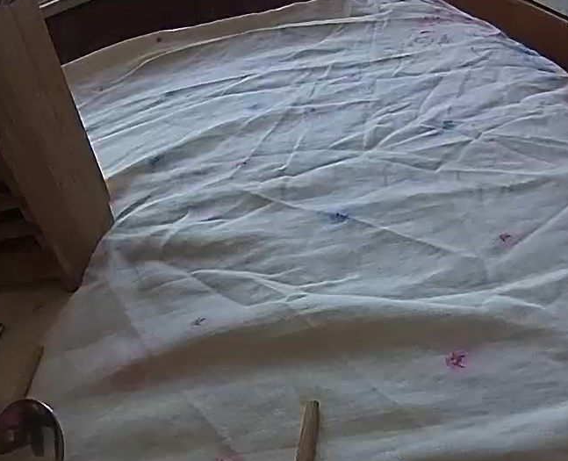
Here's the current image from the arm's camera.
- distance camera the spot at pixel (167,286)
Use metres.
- approximately 0.225 metres
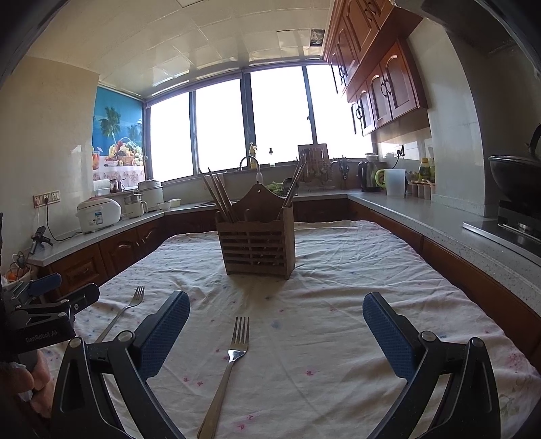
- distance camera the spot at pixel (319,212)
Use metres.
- approximately 1.410 metres
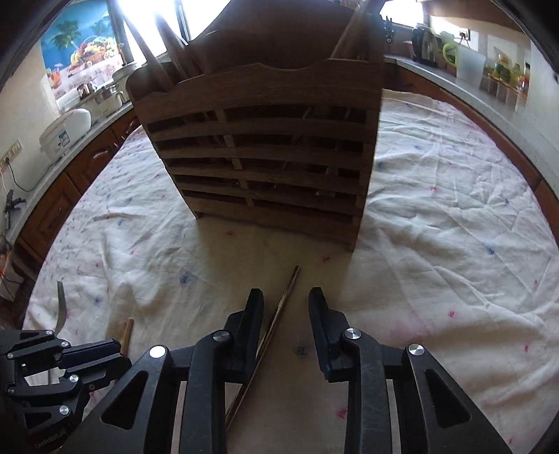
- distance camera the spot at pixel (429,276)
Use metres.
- approximately 0.120 metres
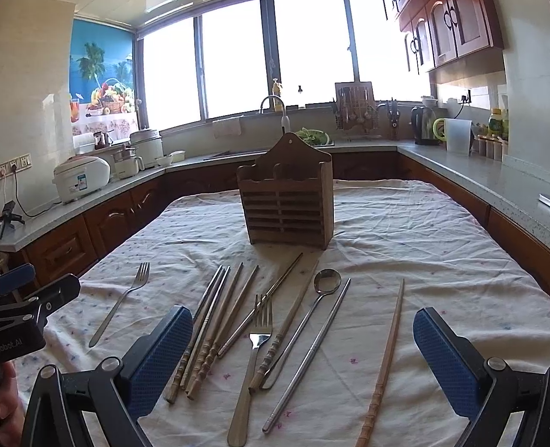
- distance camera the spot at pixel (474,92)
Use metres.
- approximately 1.101 metres
